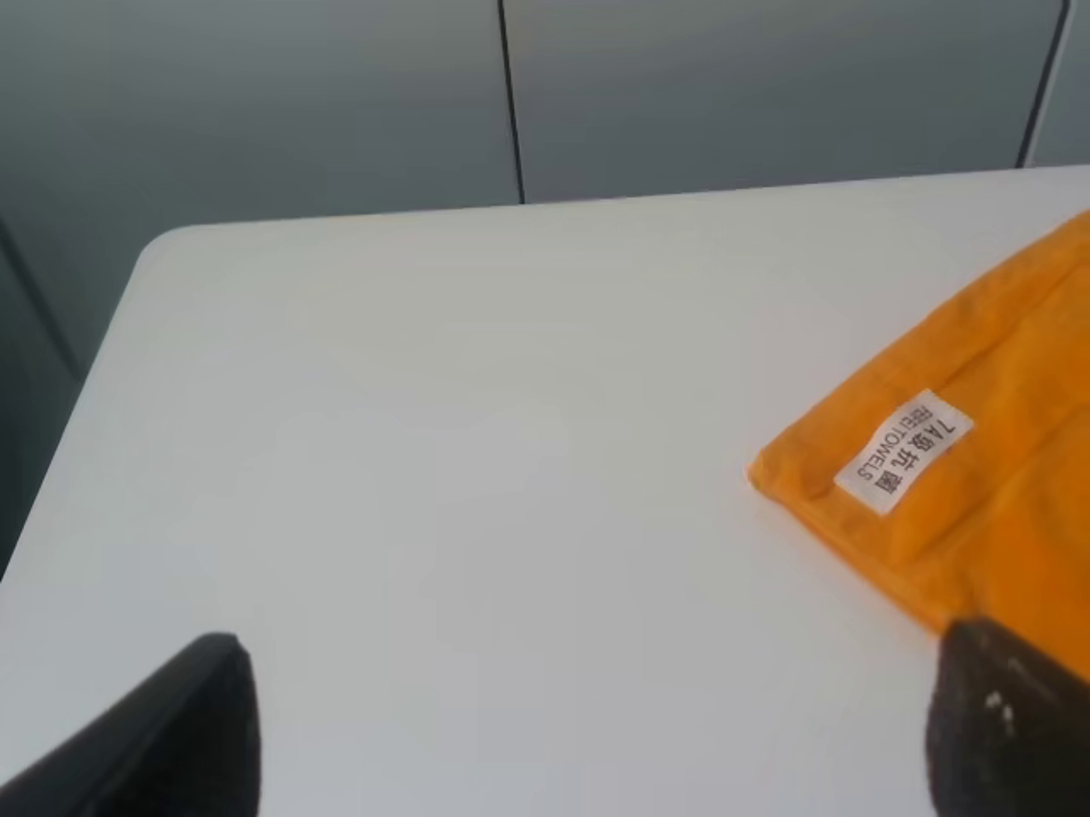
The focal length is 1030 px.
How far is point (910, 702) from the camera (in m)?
0.423
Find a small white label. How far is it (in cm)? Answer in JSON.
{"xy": [925, 426], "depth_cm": 49.7}
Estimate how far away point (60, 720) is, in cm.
43.7
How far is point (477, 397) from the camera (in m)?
0.556
